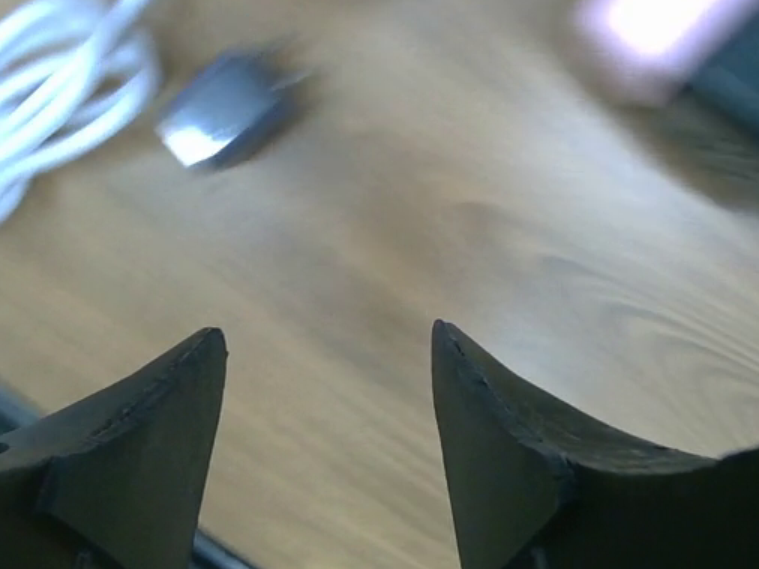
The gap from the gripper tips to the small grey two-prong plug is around 91 mm.
